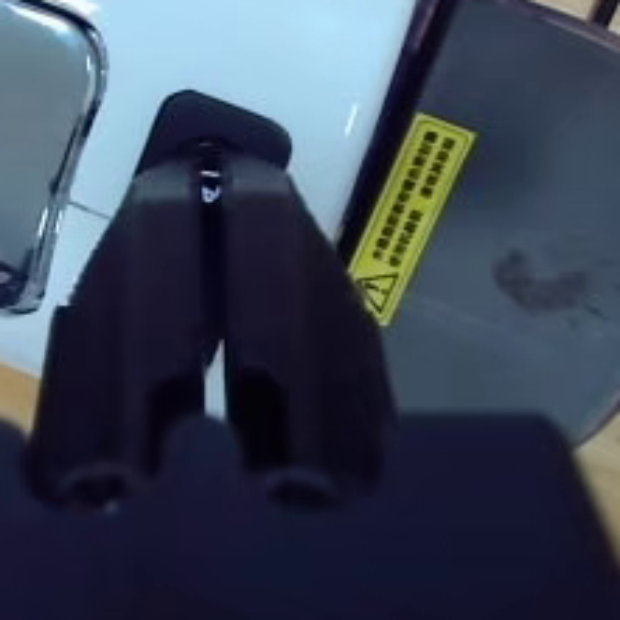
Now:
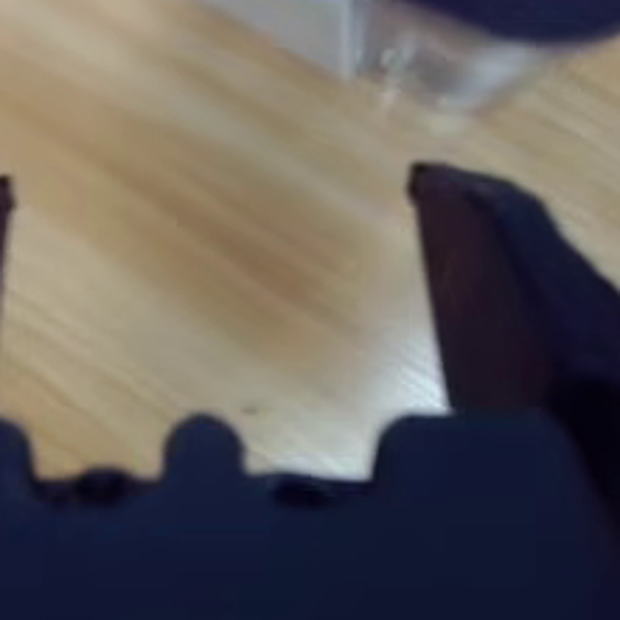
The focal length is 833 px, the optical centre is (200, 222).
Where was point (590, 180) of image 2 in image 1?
hidden
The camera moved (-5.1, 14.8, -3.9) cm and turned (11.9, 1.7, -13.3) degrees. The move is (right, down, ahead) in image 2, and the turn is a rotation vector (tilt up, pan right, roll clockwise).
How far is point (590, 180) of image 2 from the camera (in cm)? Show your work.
In image 1: hidden, so can't triangulate
Depth by eye ≈ 36.1 cm
